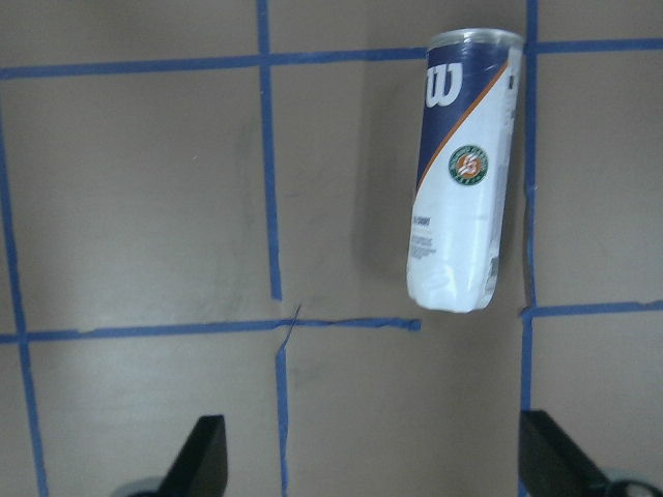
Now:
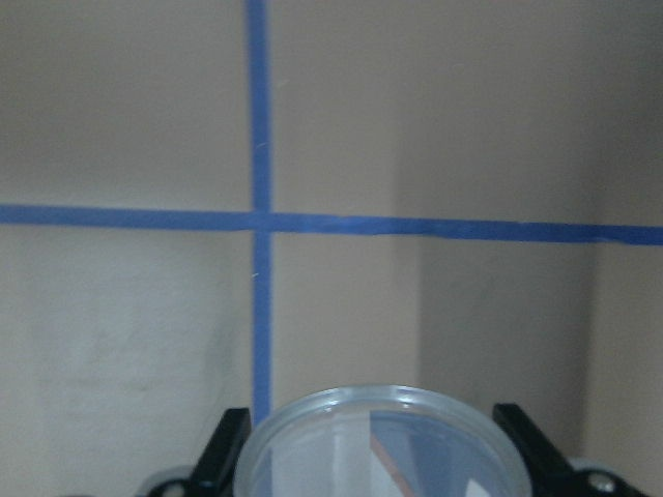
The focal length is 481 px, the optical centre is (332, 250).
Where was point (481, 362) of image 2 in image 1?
[316, 173]
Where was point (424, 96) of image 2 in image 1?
[243, 29]
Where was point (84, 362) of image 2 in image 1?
[94, 223]
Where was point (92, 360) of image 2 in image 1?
[98, 221]
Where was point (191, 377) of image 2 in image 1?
[155, 219]
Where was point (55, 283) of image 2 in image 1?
[69, 179]
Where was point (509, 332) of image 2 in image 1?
[327, 151]
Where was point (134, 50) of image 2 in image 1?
[85, 40]
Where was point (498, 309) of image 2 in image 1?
[317, 139]
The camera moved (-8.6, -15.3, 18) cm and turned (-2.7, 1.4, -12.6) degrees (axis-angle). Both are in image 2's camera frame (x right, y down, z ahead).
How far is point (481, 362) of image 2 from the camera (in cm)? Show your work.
Match in image 1: (316, 173)
Lens distortion: small
Without the rotation = (316, 173) rotated by (2.7, -1.4, 12.6) degrees = (324, 147)
Parallax in y = 147 - 362 = -215 px
Pixels from centre = 147 - 250 = -103 px
Depth = (focal length * move down - pixels from centre * move ahead) / parallax = (481 * (-15.3) - (-103) * 18) / (-215) = (-7359.3 - (-1854)) / (-215) = -5505.3 / (-215) = 25.6 cm
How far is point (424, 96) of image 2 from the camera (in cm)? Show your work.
Match in image 1: (243, 29)
Lens distortion: small
Without the rotation = (243, 29) rotated by (2.7, -1.4, 12.6) degrees = (283, -16)
Parallax in x = 283 - 424 = -141 px
Pixels from centre = 283 - 332 = -49 px
Depth = (focal length * move right - pixels from centre * move ahead) / parallax = (481 * (-8.6) - (-49) * 18) / (-141) = (-4136.6 - (-882)) / (-141) = -3254.6 / (-141) = 23.1 cm
